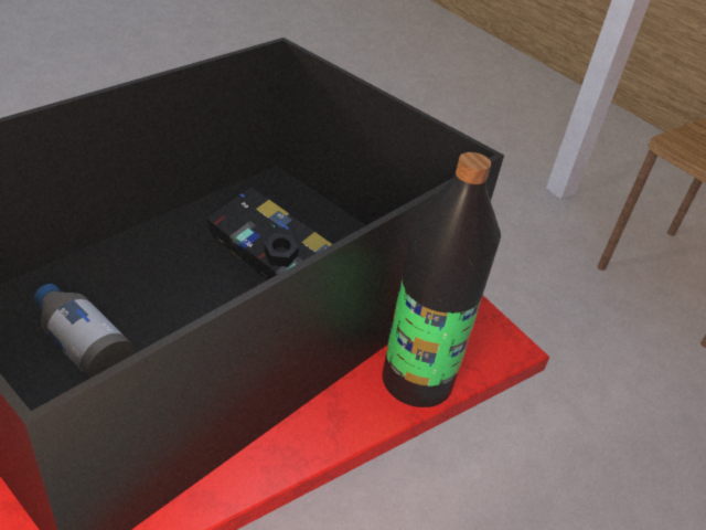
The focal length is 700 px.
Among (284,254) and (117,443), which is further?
(284,254)

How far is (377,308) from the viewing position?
0.816 meters

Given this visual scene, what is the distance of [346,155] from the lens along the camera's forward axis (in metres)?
1.039

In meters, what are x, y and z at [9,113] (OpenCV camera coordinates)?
(-1.233, -0.544, 2.520)

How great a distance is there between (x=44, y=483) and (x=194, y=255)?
47.3 centimetres

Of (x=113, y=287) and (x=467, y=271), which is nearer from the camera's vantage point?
(x=467, y=271)

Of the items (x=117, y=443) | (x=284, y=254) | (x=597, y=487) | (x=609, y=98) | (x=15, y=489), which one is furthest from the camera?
(x=609, y=98)

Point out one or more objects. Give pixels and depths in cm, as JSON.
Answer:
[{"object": "nut", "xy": [284, 243], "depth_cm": 92.7}, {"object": "bottle", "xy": [82, 330], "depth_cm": 77.4}]

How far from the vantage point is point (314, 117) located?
1.055 m

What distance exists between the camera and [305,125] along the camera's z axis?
42.45 inches

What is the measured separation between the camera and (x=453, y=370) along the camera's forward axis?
2.615ft

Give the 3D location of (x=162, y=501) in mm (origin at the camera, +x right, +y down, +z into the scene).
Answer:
(-186, 231, 686)

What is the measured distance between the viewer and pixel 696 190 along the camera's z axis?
228.5cm

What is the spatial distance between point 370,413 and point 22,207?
0.490 metres

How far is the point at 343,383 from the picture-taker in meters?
0.837

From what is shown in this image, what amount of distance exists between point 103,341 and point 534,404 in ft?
4.157

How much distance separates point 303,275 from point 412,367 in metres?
0.197

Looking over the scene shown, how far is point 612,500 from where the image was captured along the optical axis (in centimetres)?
157.8
